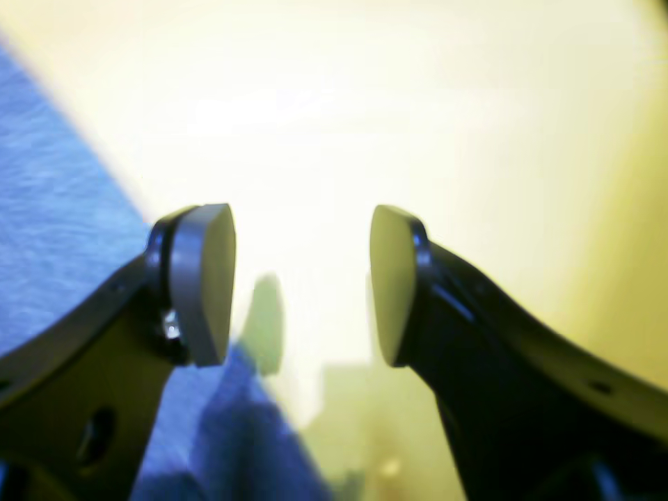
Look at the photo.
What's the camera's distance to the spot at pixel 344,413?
Somewhere near 6.8 in.
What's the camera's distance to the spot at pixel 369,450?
Somewhere near 6.7 in.
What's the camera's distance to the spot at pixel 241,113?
Somewhere near 8.0 in.
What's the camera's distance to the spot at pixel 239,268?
Somewhere near 7.3 in.
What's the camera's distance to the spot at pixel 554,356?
Somewhere near 2.4 in.
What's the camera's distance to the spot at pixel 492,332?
Somewhere near 2.7 in.
